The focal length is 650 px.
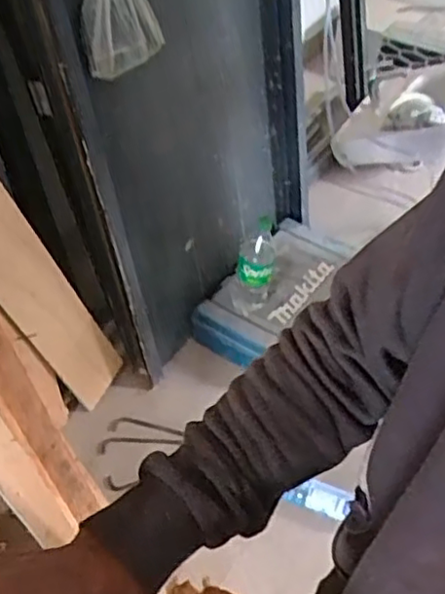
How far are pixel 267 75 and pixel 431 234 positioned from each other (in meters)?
1.197

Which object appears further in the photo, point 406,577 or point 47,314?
point 47,314

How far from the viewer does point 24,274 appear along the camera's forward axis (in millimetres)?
1226

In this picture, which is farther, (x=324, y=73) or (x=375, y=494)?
(x=324, y=73)

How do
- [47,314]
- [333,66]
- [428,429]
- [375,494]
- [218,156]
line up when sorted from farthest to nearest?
[333,66], [218,156], [47,314], [375,494], [428,429]

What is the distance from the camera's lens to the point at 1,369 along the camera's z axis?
83.6 cm

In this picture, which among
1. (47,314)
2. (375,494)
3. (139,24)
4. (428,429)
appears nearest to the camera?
(428,429)

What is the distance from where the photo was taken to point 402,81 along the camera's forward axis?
6.565 ft

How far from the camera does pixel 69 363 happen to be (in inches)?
53.74

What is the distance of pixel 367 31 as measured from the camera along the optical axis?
6.657 feet

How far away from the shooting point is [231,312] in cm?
149.0

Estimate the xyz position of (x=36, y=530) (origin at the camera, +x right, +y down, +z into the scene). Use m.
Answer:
(-0.327, 0.411, 1.100)

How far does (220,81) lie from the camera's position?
136.8cm

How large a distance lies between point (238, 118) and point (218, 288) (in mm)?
406

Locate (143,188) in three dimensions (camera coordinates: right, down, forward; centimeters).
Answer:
(-16.3, -22.0, 134.0)

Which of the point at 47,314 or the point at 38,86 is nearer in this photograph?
the point at 38,86

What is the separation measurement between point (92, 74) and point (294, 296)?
2.359ft

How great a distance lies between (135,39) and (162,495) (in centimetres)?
92.3

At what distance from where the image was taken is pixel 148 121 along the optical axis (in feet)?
4.128

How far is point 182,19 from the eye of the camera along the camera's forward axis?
3.872 feet

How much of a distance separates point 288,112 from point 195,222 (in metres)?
0.347

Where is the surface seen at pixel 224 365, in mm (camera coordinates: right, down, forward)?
(3, 164, 1537)

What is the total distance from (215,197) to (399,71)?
0.813m
